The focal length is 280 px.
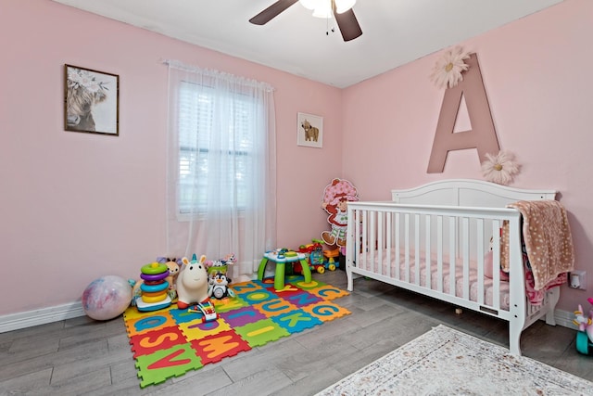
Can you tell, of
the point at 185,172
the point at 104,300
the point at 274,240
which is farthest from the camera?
the point at 274,240

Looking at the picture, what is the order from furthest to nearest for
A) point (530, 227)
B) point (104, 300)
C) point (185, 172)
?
point (185, 172), point (104, 300), point (530, 227)

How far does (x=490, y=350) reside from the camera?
1.65 metres

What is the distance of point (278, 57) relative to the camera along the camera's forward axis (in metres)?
2.91

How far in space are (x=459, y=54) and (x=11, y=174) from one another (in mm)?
3647

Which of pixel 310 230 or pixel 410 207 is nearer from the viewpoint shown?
pixel 410 207

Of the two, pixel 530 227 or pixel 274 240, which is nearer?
pixel 530 227

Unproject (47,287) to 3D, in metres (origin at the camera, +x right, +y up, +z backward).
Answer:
(-1.79, -0.65, -2.04)

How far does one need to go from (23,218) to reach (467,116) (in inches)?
141

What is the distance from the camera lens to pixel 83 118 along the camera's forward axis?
2.15m

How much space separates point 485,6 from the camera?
6.77ft

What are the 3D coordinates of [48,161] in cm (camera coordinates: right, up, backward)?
(-177, 26, -204)

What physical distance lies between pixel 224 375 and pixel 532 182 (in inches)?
97.7

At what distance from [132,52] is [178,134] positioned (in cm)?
72

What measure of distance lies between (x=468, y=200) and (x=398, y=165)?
0.83 metres

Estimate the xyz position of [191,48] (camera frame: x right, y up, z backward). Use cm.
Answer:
(-97, 138, -262)

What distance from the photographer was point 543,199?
2043mm

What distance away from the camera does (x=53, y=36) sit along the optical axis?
6.68ft

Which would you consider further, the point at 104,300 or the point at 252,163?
the point at 252,163

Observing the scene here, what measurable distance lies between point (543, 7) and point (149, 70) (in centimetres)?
308

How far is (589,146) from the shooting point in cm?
191

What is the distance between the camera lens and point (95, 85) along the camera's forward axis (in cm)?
218

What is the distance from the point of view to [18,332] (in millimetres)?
1884
